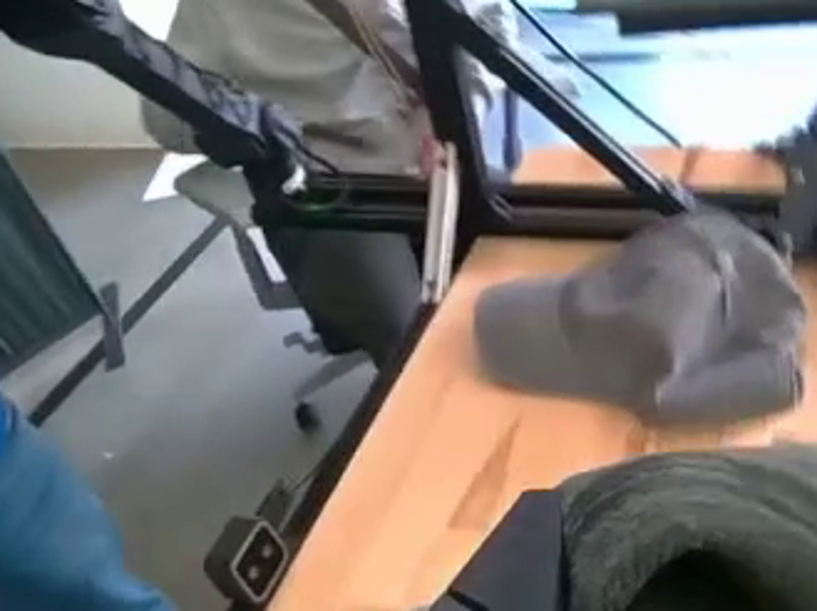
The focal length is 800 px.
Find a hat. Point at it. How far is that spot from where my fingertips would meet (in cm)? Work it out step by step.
Where the fingertips would meet: at (568, 518), depth: about 10.9 cm
Hat: at (661, 334), depth: about 60.3 cm
Ahead = object depth - fingertip depth = 60.3 - 10.9 = 49.4 cm
Right of the fingertips: about 11.8 cm
Down from the fingertips: about -5.5 cm
Straight-line distance = sqrt(ahead^2 + right^2 + down^2) = sqrt(49.4^2 + 11.8^2 + (-5.5)^2) = 51.1 cm
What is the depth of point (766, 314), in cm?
63.0
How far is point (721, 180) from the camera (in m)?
0.856
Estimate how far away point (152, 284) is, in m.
2.553
